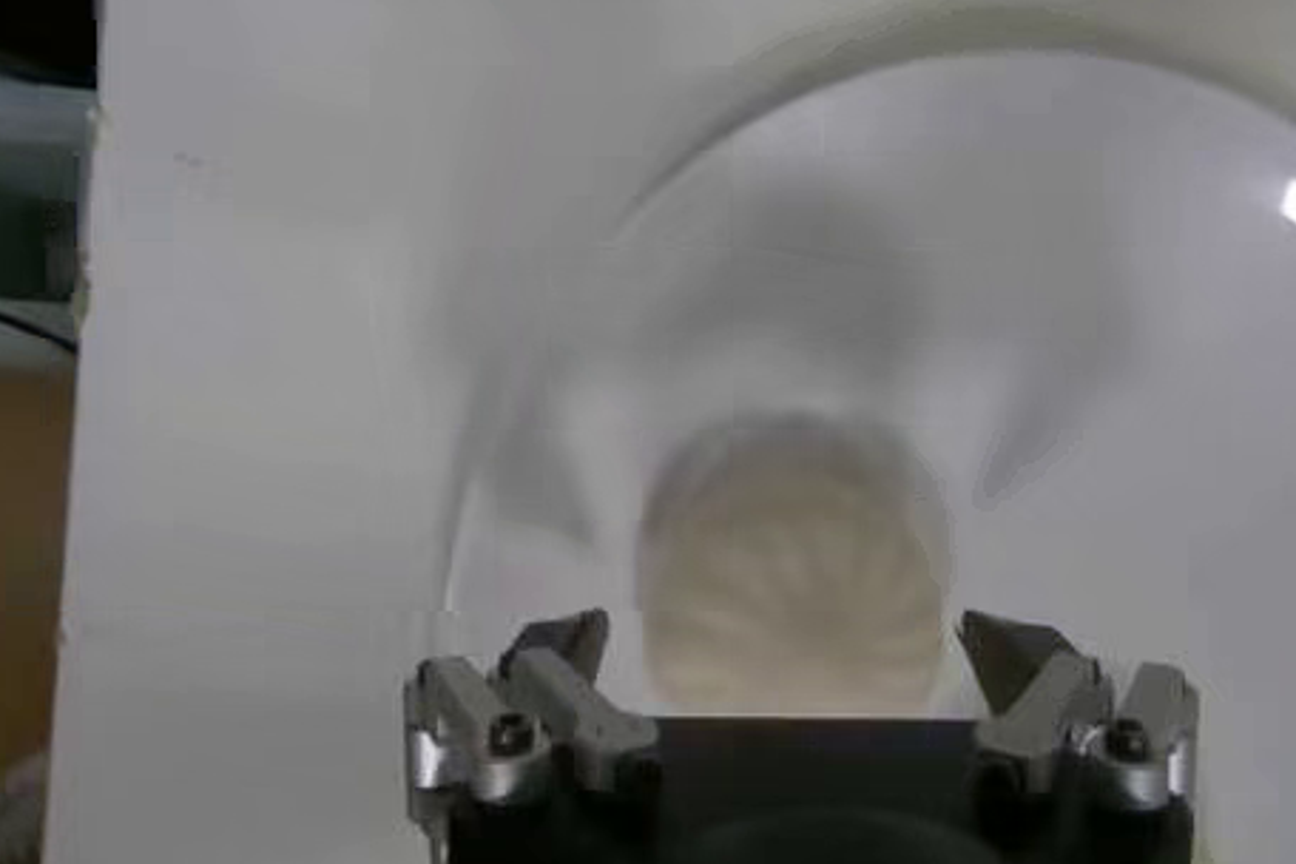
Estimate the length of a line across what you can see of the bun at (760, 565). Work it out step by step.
Real span ≈ 8.8 cm
Opposite edges: (635, 565), (950, 565)
Apparent span = 950 - 635 = 315 px
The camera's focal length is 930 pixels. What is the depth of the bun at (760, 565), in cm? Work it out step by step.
Distance = focal length · real span / apparent span = 930 · 8.8 / 315 = 26.0 cm
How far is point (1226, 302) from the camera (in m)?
0.26
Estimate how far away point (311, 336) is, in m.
0.25
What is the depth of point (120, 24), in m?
0.24
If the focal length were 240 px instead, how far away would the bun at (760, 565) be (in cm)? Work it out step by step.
Distance = focal length · real span / apparent span = 240 · 8.8 / 315 = 6.7 cm
